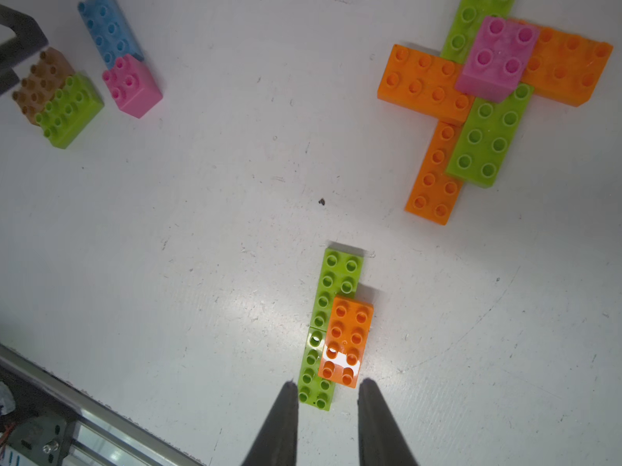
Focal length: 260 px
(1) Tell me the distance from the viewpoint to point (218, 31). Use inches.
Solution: I'd say 8.5 inches.
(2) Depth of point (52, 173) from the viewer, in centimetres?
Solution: It's 25.6 centimetres away.
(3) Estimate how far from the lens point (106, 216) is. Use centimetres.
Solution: Its depth is about 24.7 centimetres.
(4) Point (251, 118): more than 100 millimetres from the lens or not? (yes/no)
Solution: Yes
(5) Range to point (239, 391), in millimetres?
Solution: About 236 millimetres.
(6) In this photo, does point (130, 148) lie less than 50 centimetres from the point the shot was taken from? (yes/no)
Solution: Yes
